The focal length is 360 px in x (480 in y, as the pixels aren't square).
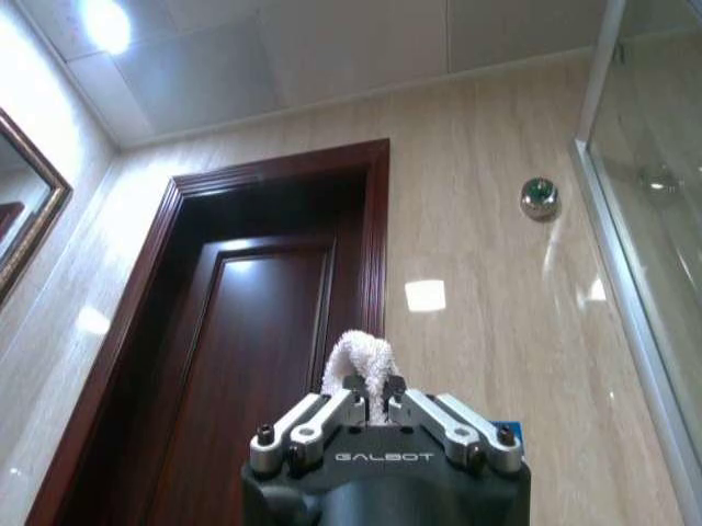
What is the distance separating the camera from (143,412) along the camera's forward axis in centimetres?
104.8

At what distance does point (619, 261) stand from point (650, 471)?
32.3cm

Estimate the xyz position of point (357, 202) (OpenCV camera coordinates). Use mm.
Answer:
(14, -168, 1189)

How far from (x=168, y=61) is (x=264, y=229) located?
1.951 feet

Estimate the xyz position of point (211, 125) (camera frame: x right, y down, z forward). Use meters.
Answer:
(-0.585, -0.446, 1.469)

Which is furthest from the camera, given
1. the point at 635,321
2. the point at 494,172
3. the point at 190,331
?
the point at 190,331

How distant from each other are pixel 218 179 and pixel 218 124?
27.8 cm

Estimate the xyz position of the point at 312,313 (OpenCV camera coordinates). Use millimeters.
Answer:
(-123, 100, 1071)

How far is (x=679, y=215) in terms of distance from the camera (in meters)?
0.655

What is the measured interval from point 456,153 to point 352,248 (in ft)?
1.269

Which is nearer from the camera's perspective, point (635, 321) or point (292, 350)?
point (635, 321)

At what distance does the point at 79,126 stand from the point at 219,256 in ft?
2.465

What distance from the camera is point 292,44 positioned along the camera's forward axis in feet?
4.028

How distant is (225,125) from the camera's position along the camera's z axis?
1463 mm

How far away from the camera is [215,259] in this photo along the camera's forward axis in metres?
1.281

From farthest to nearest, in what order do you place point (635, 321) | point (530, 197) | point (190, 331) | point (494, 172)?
point (190, 331) → point (494, 172) → point (530, 197) → point (635, 321)

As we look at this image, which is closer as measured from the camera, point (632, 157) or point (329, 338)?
point (632, 157)

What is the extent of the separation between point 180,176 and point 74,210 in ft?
1.464

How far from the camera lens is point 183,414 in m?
1.013

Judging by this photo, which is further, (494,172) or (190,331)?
(190,331)

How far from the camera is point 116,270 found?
1227mm

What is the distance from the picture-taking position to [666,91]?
2.135 ft

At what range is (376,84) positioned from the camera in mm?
1292
